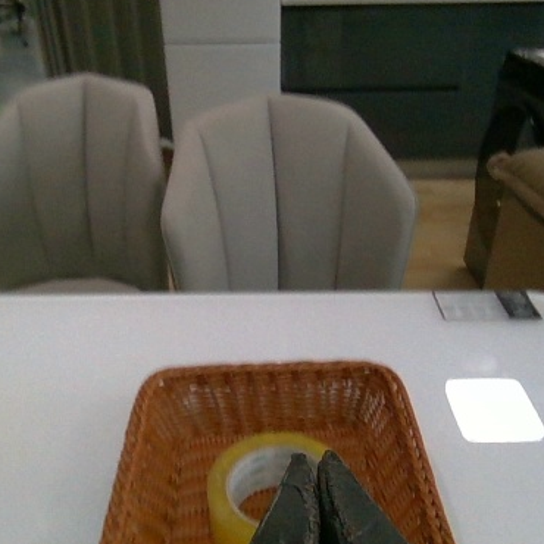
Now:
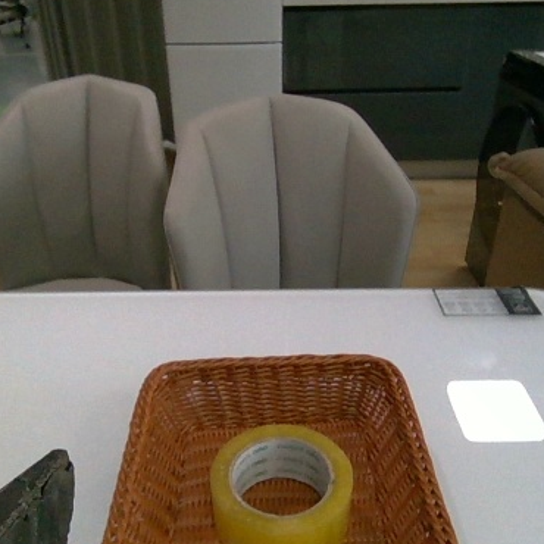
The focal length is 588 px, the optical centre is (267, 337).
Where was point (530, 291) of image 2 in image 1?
[530, 294]
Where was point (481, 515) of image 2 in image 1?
[482, 524]
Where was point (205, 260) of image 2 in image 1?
[202, 262]
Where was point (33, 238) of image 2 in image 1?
[29, 239]
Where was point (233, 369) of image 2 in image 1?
[230, 376]
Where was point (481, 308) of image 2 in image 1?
[481, 311]
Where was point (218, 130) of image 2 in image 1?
[216, 130]
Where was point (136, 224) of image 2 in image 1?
[133, 224]
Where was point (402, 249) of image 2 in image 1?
[401, 251]
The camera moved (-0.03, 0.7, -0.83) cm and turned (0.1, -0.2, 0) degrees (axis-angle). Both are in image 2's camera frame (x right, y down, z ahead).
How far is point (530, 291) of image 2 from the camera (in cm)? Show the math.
In image 1: (530, 294)
Lens distortion: small
Corrected for the turn = (530, 294) rotated by (-0.1, 0.2, 0) degrees = (532, 295)
Shift in y = 295 - 291 = 4 px, too small to triangulate
Depth by eye ≈ 84.3 cm
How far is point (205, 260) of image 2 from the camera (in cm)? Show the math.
In image 1: (202, 262)
Lens distortion: small
Corrected for the turn = (202, 262) rotated by (-0.1, 0.2, 0) degrees = (204, 263)
Shift in y = 263 - 260 = 3 px, too small to triangulate
Depth by eye ≈ 109.8 cm
